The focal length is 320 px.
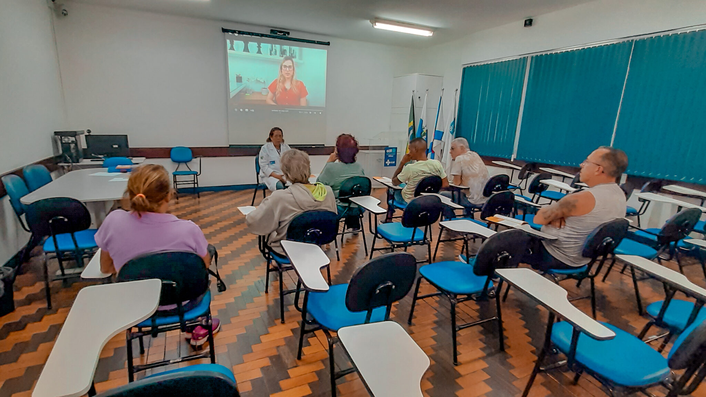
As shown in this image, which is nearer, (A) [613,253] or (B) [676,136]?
(A) [613,253]

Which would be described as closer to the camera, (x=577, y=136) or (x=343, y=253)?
(x=343, y=253)

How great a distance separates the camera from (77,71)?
503cm

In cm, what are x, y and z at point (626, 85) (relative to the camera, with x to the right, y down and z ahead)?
(351, -145, 415)

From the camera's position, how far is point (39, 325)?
229cm

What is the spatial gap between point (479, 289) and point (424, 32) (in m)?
5.22

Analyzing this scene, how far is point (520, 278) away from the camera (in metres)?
1.70

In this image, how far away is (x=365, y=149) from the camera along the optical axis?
24.5ft

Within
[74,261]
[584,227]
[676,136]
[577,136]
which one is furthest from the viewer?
[577,136]

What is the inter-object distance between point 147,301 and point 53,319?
70.9 inches

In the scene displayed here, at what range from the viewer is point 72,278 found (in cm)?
290

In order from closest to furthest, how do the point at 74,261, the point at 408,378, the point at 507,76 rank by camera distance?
the point at 408,378 < the point at 74,261 < the point at 507,76

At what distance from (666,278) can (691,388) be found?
59 centimetres

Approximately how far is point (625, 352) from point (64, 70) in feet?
23.6

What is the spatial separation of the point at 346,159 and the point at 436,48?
4998 millimetres

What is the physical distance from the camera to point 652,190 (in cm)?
402

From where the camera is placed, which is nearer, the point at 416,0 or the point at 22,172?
the point at 22,172

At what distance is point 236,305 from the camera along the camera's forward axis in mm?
2641

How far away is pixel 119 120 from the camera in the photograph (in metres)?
5.42

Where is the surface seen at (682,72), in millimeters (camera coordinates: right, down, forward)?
(3754, -1438, 3678)

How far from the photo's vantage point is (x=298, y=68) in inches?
250

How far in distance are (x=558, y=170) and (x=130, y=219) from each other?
545 centimetres

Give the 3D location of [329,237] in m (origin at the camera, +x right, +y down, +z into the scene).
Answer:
(-0.17, 0.29, 2.39)
